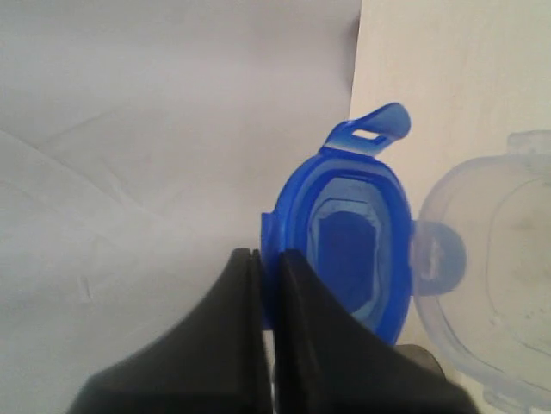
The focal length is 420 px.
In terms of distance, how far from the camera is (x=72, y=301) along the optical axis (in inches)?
13.88

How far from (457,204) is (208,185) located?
0.221 metres

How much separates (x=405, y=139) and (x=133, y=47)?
0.842 feet

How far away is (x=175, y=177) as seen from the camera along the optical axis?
387 mm

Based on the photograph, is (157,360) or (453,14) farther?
(453,14)

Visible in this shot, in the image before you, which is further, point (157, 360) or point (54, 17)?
point (54, 17)

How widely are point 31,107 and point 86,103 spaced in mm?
39

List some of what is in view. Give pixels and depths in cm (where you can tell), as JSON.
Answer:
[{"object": "translucent hinge strap", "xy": [439, 260]}, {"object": "clear container", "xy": [508, 260]}, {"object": "blue lid", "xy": [344, 250], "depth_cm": 15.9}]

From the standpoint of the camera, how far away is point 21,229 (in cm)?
33.2

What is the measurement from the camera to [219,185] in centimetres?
40.8

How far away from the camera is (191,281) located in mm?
400

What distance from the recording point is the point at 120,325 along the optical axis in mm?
372

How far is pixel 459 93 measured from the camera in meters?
0.346

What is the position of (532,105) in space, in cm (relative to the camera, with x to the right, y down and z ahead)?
(17.9, -5.7, 29.6)

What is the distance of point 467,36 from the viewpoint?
34.2 cm

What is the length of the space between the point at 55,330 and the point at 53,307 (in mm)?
19

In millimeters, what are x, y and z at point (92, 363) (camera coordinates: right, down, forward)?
(-154, 149, 363)

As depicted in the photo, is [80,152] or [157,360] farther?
[80,152]
